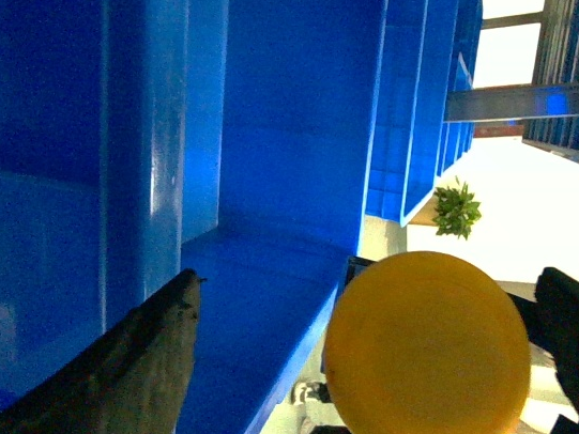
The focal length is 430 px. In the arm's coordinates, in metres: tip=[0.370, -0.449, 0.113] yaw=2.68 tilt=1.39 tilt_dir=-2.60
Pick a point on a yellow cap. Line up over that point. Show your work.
Yellow cap: pixel (427, 349)
Spot straight below the gripper: (152, 290)
Gap right in the picture: about 0.008 m
Gap up in the picture: about -0.016 m
Picture right, in the arm's axes = (cos(yaw), sin(yaw)) = (cos(2.68), sin(2.68)) = (-0.895, 0.445)
Picture up, in the arm's axes = (-sin(yaw), cos(yaw)) = (-0.445, -0.895)
Move = gap right * picture right + gap up * picture up = 0.008 * (-0.895, 0.445) + (-0.016) * (-0.445, -0.895) = (0.000, 0.018) m
Goal = tip + move = (0.370, -0.449) + (0.000, 0.018) = (0.370, -0.431) m
Length of the move = sqrt(0.000^2 + 0.018^2) = 0.018 m
Lined up before the move (within 0.02 m)? 0.018 < 0.02, so yes
